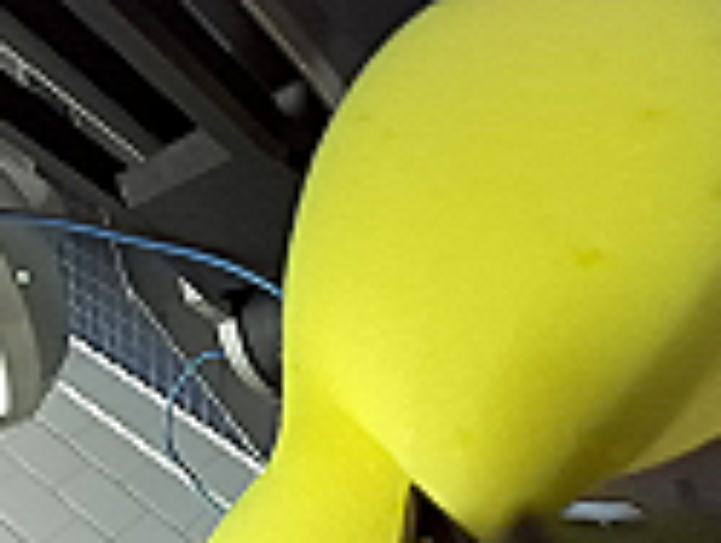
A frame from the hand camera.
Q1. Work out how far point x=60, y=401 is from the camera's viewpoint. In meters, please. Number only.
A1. 1.056

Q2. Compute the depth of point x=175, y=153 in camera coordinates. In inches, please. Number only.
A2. 8.3

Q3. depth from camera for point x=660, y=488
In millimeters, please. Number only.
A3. 281

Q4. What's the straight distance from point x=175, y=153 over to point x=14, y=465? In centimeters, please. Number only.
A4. 99.8

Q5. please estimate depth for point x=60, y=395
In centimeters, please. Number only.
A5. 106.7

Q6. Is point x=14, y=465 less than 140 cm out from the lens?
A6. Yes.

